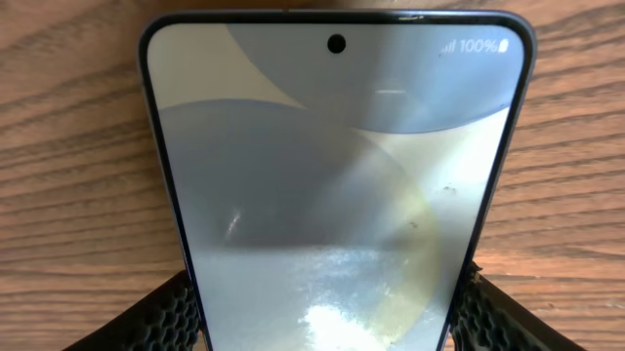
Query: Please report the left/right offset of the phone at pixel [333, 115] from the gripper. Measure in inches.
Result: About 0.2 in to the right.
Query: State the up/down offset of the phone from the gripper's pointing line in the gripper's own frame. Measure in inches.
Result: Estimate: 2.1 in up.
